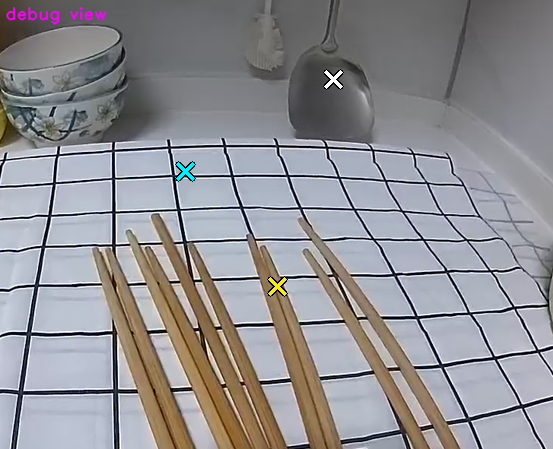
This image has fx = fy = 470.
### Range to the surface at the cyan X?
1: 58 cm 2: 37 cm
2

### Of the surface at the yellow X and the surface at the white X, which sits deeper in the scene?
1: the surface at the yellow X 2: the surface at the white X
2

